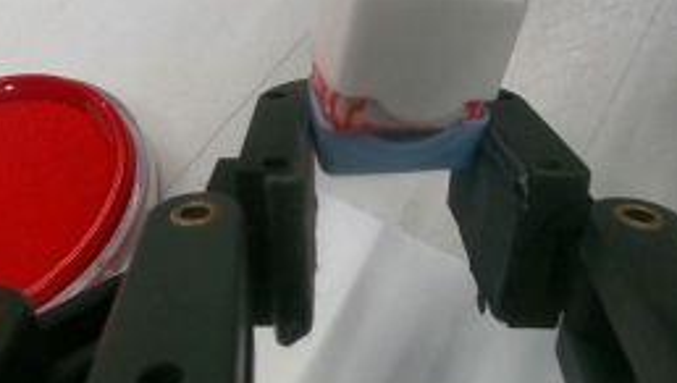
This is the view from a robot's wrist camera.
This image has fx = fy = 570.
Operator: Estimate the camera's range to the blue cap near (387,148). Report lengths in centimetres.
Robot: 9.1 centimetres, roughly.
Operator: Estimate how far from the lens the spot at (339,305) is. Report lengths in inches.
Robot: Roughly 5.3 inches.
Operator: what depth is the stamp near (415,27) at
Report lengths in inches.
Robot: 3.3 inches from the camera.
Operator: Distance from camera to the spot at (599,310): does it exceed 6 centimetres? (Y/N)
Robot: Y
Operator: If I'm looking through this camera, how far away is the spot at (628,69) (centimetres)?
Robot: The camera is 16.6 centimetres from the spot at (628,69).
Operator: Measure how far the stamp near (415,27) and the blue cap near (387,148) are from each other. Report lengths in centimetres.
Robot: I'd say 1.9 centimetres.
